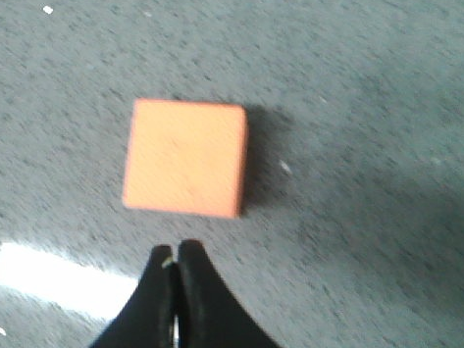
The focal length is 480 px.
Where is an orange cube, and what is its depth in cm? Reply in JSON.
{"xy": [185, 158], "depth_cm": 25.3}
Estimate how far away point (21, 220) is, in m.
0.330
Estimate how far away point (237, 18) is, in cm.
32.5
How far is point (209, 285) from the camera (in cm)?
9.1
